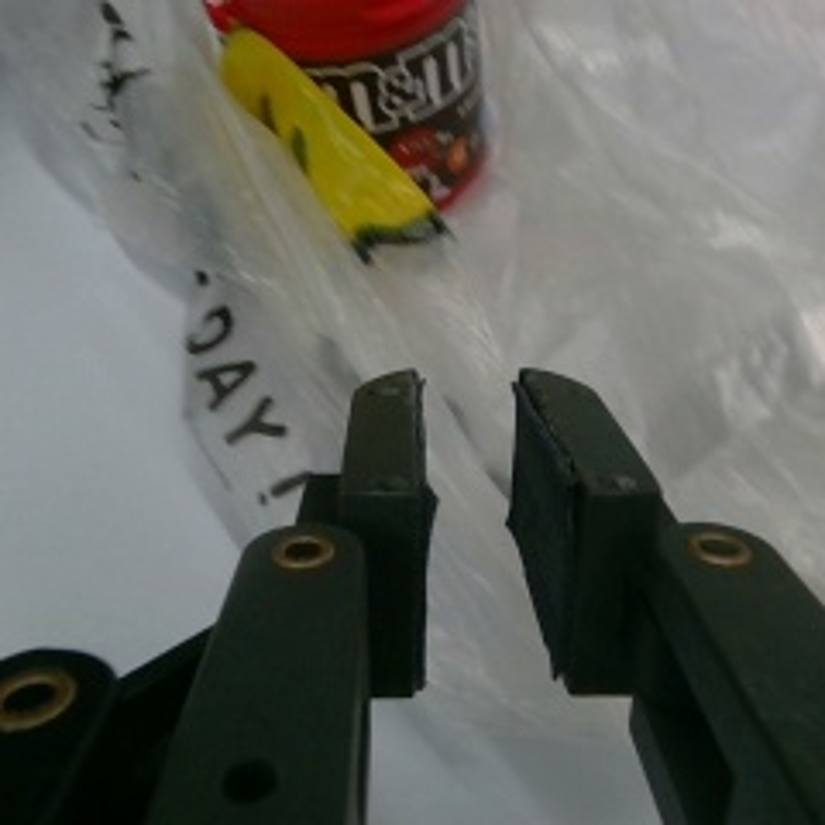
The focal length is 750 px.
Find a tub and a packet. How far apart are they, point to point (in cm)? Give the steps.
Tub: at (386, 67), depth ≈ 18.2 cm
Packet: at (324, 146), depth ≈ 16.9 cm
Gap across the image ≈ 2.8 cm
Depth gap = 18.2 − 16.9 = 1.3 cm
Straight-line distance = √(gap across the image² + depth gap²) = √(2.8² + 1.3²) = 3.1 cm
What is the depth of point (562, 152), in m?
0.229
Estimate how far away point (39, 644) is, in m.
0.175
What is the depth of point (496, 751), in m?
0.147
